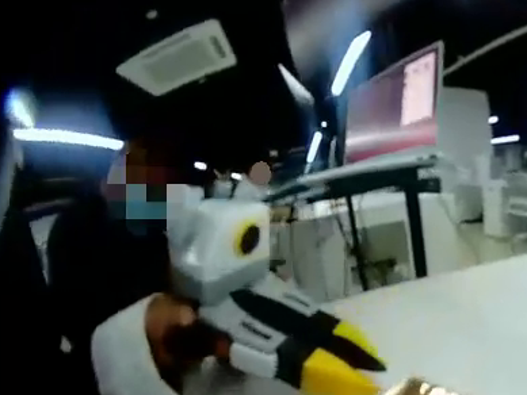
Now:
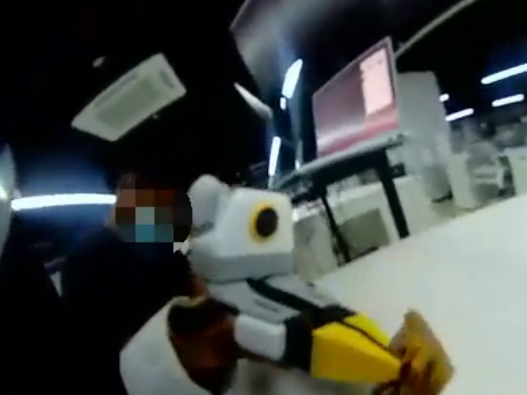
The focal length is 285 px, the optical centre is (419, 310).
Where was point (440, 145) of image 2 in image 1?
[480, 167]
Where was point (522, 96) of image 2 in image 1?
out of view
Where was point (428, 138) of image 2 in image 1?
[467, 160]
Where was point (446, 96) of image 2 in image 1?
[495, 119]
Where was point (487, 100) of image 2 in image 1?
out of view
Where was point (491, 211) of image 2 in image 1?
[519, 266]
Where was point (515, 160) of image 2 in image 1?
out of view
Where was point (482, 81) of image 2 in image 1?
out of view
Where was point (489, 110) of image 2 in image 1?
out of view
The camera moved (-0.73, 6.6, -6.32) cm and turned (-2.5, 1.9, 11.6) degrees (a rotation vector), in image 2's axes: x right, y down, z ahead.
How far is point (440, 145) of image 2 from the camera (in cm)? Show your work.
In image 1: (480, 167)
Lens distortion: too large to triangulate
Estimated depth ≈ 354.6 cm
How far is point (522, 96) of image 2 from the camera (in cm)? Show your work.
In image 1: out of view, so can't triangulate
Estimated depth ≈ 352.4 cm
